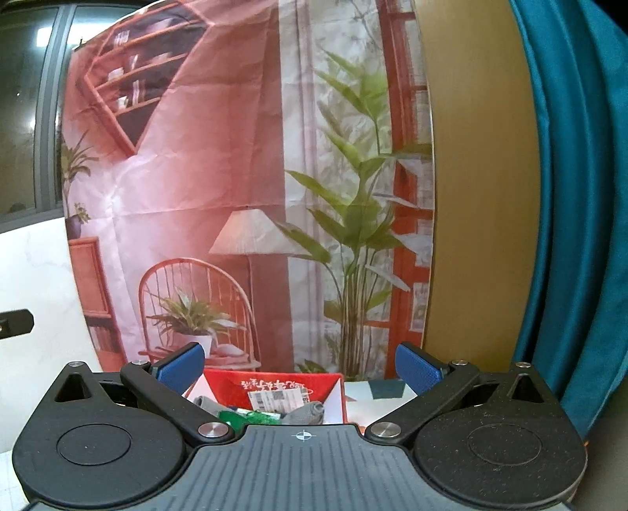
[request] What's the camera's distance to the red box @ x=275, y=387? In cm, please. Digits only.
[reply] 60.2
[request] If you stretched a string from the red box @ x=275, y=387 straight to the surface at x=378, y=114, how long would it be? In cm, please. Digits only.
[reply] 70.8
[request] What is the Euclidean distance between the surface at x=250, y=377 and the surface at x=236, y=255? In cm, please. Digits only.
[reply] 35.8
